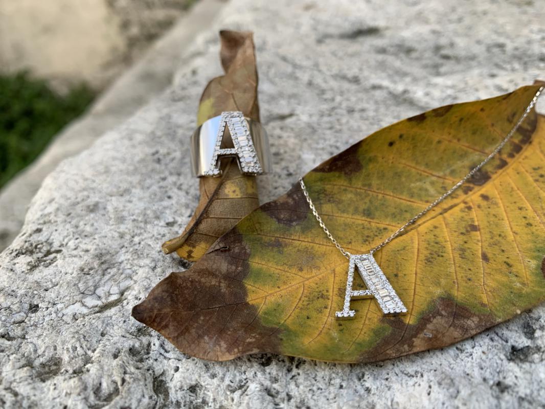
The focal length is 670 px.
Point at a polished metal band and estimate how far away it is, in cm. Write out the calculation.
Position in the image: (239, 149)
Opposite edges: (191, 146), (268, 144)
Apparent size = sqrt((268 - 191)**2 + (146 - 144)**2) = 77 px
Real size ~ 2.1 cm
Depth = focal length * real size / apparent size = 670 * 2.1 / 77 = 18.3 cm
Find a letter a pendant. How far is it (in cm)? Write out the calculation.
Position in the image: (372, 288)
Opposite edges: (349, 255), (391, 315)
Apparent size = sqrt((391 - 349)**2 + (315 - 255)**2) = 73 px
Real size ~ 1.7 cm
Depth = focal length * real size / apparent size = 670 * 1.7 / 73 = 15.6 cm
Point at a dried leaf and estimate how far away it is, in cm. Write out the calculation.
Position in the image: (231, 183)
Opposite edges: (198, 258), (244, 32)
Apparent size = sqrt((244 - 198)**2 + (258 - 32)**2) = 231 px
Real size ~ 6.1 cm
Depth = focal length * real size / apparent size = 670 * 6.1 / 231 = 17.7 cm
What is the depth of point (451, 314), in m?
0.149
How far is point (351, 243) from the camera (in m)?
0.164
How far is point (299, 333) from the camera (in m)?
0.147
